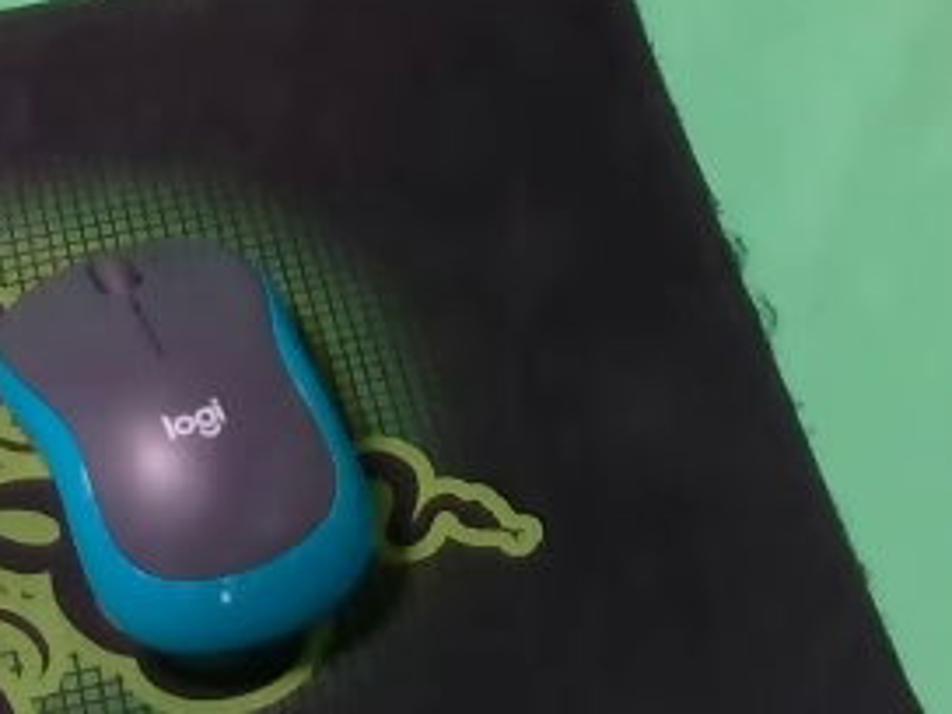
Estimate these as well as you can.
Width of the mouse greater than 0.02 m?
Answer:
yes
